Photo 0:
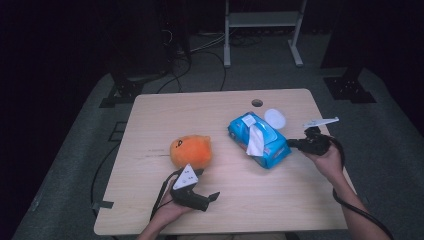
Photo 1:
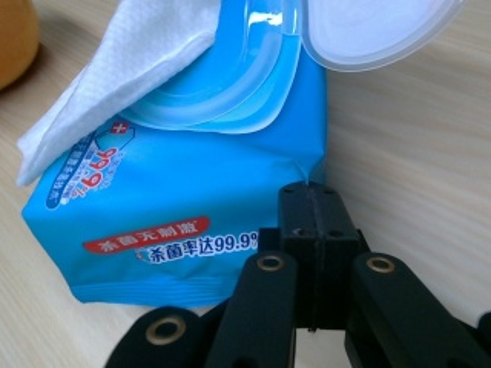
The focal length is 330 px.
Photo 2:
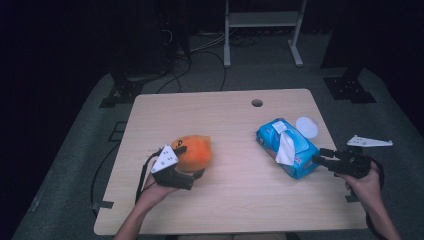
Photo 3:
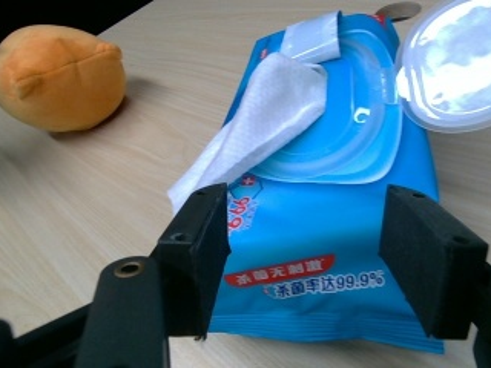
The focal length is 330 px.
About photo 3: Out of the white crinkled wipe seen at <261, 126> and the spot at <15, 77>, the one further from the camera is the spot at <15, 77>.
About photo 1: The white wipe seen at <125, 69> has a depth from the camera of 12.9 cm.
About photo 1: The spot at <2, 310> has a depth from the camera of 18.3 cm.
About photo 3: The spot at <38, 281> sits 26.2 cm from the camera.
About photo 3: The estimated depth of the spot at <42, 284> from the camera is 26.0 cm.
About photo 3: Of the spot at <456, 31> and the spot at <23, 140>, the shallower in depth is the spot at <456, 31>.
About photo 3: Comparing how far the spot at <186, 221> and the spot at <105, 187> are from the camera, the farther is the spot at <105, 187>.
